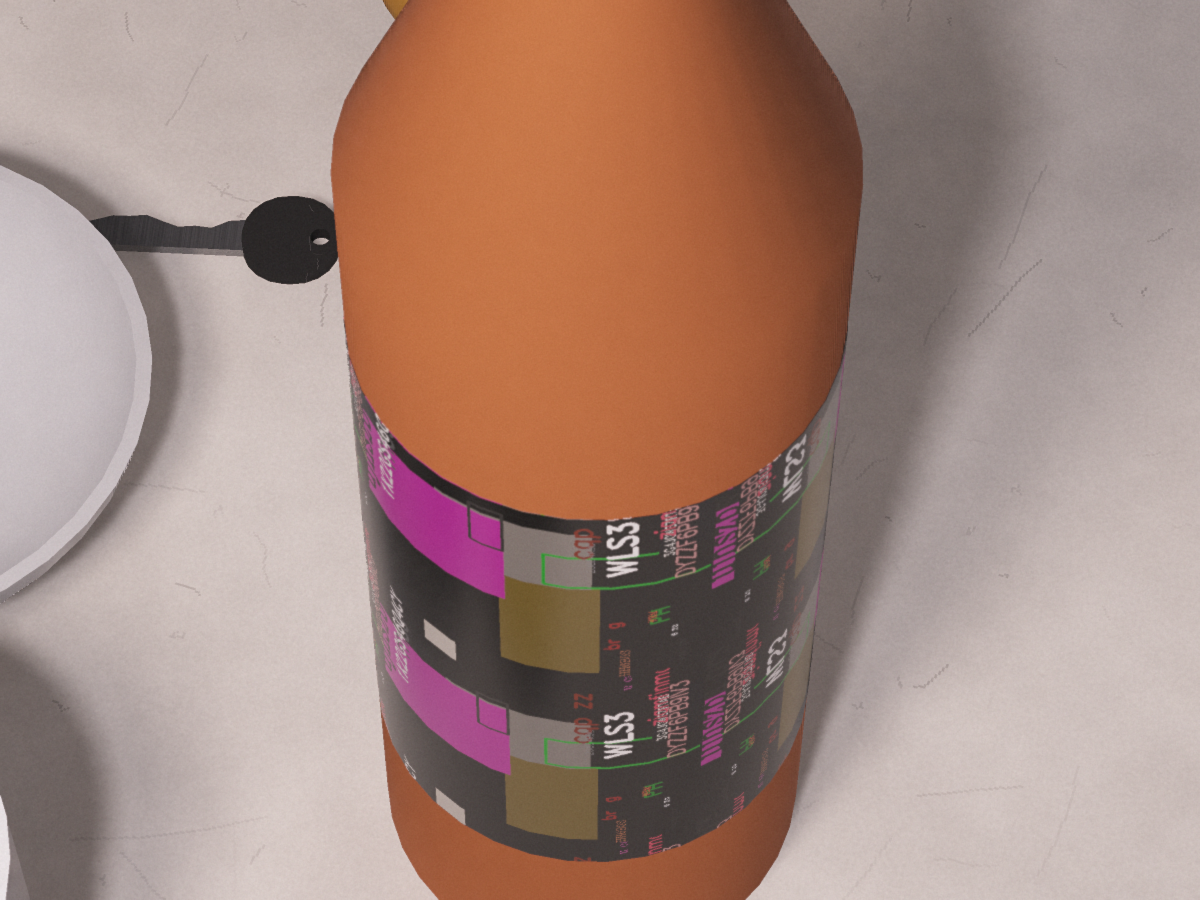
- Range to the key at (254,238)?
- About 28.8 inches.
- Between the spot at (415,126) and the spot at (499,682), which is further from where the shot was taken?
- The spot at (499,682).
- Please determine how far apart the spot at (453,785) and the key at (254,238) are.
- About 6.5 inches.
